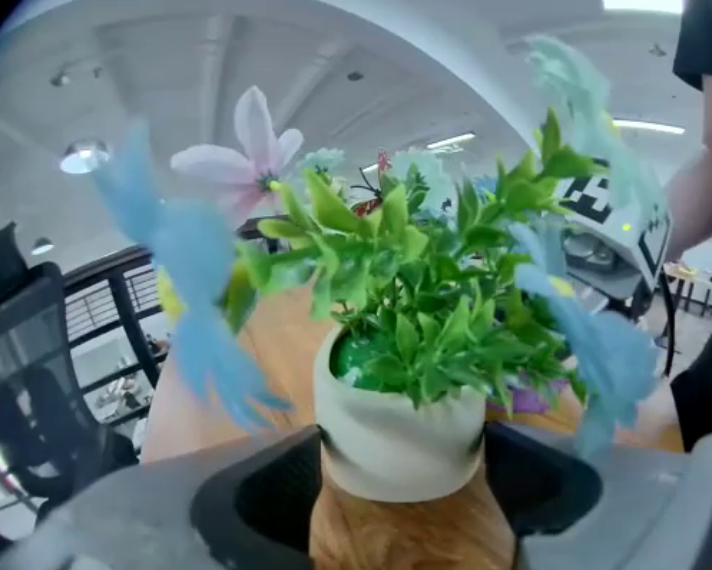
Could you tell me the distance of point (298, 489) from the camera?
73mm

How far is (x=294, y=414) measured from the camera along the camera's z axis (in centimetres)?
16.5

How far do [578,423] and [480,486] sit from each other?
10.1cm

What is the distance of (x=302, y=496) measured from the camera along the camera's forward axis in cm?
7.4

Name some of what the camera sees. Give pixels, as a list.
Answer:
- pot [401,438]

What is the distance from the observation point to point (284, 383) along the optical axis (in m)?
0.209

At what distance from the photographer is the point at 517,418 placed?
0.120 meters

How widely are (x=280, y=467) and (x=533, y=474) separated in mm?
102

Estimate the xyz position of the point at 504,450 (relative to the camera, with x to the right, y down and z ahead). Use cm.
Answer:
(6.8, 7.7, 6.8)

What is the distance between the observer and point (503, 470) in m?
0.064

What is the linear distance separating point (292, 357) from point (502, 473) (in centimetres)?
24.1

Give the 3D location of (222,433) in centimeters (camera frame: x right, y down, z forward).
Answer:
(-12.2, 12.3, 15.2)

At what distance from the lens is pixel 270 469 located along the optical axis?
0.063m

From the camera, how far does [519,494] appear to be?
1.91 inches
